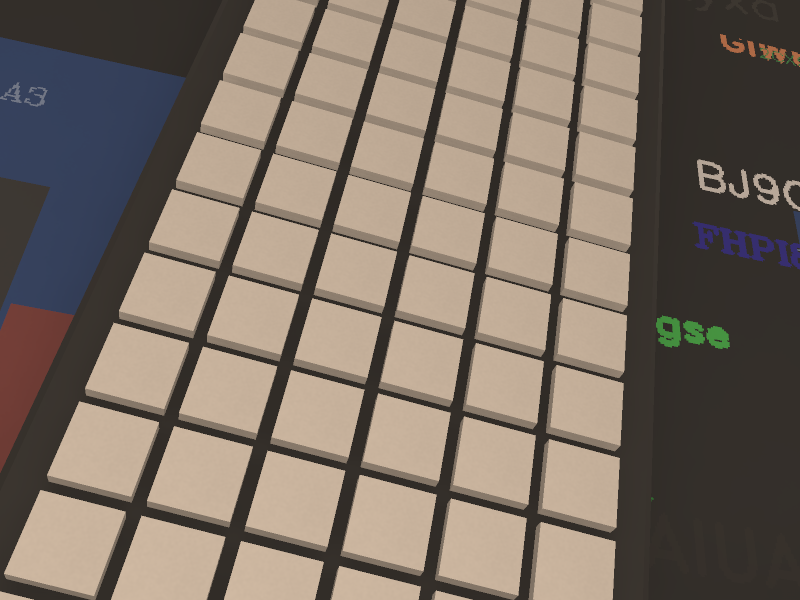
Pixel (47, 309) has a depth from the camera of 0.213 metres.
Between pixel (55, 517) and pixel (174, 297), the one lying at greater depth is pixel (174, 297).
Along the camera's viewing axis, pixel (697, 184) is 0.279 metres out.
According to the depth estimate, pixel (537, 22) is 0.279 metres from the camera.
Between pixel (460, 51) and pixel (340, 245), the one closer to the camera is pixel (340, 245).
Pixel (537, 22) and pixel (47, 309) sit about 0.162 metres from each other.
